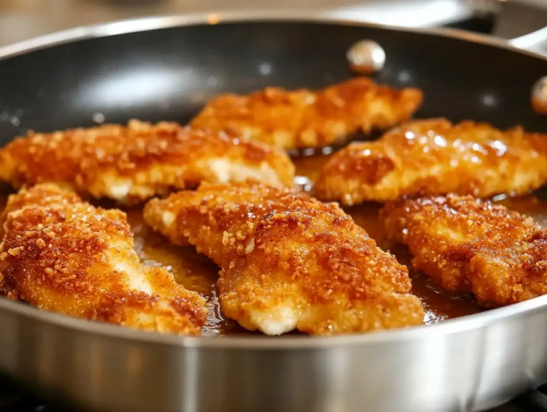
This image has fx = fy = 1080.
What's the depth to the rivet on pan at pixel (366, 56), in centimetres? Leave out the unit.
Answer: 56.7
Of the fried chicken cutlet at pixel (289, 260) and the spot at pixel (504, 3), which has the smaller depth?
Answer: fried chicken cutlet at pixel (289, 260)
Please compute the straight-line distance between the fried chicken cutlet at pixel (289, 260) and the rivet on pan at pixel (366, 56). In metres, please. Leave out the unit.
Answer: 0.201
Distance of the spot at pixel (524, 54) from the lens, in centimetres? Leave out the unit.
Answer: 52.9
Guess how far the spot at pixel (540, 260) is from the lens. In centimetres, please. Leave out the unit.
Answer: 40.7
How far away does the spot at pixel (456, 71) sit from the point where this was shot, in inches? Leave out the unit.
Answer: 21.9
